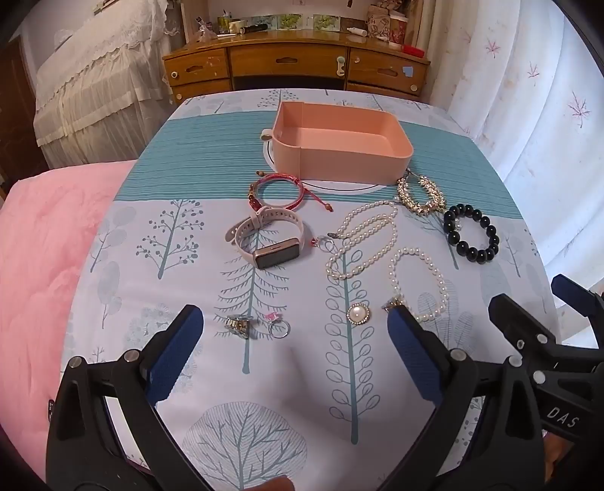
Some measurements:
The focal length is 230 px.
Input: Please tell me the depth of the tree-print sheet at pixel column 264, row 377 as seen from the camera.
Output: 6.3 in
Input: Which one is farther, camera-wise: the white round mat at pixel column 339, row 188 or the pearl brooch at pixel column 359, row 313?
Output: the white round mat
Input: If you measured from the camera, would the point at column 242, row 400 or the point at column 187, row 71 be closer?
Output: the point at column 242, row 400
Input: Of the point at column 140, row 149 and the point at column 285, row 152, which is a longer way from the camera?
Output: the point at column 140, row 149
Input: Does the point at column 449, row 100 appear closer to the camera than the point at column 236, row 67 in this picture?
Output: yes
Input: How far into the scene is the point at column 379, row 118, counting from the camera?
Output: 12.4 in
